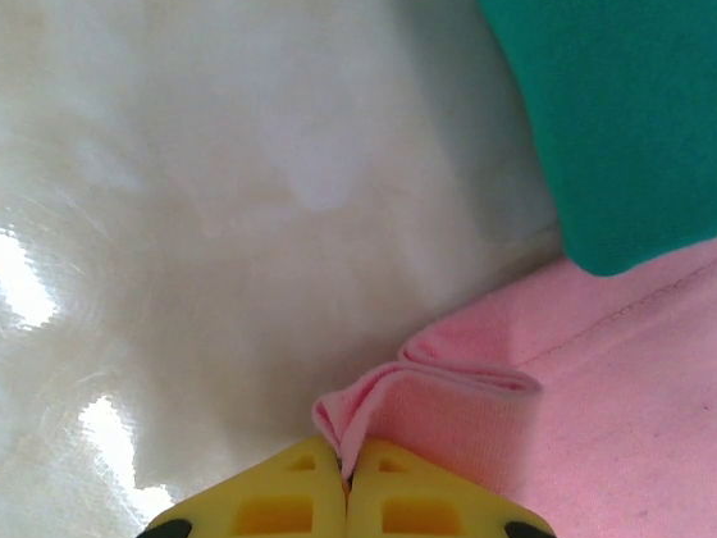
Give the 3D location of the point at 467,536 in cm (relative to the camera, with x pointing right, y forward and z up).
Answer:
(1.3, 6.1, -3.3)

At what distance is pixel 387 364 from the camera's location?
0.097 meters

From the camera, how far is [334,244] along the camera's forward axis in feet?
0.310

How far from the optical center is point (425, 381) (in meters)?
0.097

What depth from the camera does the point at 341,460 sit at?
8.2 centimetres

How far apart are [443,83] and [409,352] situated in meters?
0.050

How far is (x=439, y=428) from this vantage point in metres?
0.099

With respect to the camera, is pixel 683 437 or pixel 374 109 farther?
pixel 683 437

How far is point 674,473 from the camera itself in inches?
4.67

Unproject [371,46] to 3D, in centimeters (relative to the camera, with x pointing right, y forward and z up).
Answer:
(0.2, 9.0, 3.9)

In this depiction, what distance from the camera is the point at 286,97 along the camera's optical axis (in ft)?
0.290

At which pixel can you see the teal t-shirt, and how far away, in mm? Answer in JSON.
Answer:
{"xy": [634, 100], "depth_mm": 68}

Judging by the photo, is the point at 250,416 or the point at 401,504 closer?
the point at 401,504

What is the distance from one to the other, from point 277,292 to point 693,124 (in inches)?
2.73

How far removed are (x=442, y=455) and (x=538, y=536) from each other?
0.039 m

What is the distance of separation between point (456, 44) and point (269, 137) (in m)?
0.038

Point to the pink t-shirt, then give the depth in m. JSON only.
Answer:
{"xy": [660, 395], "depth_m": 0.112}

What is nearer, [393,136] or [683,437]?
[393,136]

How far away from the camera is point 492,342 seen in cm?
10.1
